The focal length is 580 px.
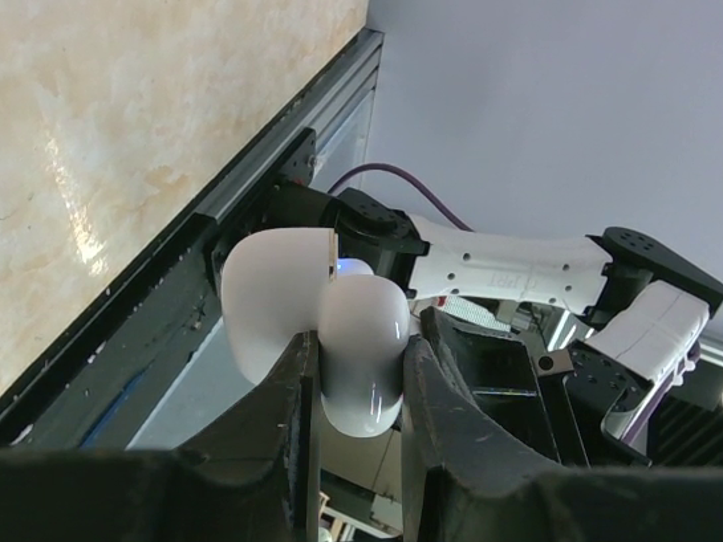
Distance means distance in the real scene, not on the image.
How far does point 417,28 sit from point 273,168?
0.31 m

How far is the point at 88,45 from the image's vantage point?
270 mm

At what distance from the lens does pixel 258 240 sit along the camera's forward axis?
14.9cm

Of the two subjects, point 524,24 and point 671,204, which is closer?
point 524,24

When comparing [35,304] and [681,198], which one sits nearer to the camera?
[35,304]

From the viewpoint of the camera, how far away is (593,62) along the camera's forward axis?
0.66m

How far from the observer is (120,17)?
0.28 meters

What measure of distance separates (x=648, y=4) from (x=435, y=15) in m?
0.23

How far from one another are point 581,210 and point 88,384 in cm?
65.4

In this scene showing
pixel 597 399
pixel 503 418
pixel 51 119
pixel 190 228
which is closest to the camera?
pixel 503 418

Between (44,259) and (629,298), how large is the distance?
48.8 centimetres

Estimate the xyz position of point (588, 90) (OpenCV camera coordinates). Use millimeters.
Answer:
(269, -214, 679)

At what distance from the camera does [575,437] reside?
0.784 feet

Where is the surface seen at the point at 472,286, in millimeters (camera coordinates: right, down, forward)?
(101, 15, 522)

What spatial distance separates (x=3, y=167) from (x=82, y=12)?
79mm

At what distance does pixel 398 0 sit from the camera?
0.69 meters

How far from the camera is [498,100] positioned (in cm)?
72.5

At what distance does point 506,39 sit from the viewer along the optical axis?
673 millimetres

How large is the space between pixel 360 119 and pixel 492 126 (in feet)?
0.57

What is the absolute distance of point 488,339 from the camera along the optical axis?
0.730 feet

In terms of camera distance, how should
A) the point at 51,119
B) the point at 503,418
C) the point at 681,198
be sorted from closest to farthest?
the point at 503,418 < the point at 51,119 < the point at 681,198

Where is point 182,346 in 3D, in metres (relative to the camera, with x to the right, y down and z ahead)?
(-0.151, 0.064, 0.482)

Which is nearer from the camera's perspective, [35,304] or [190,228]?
[35,304]
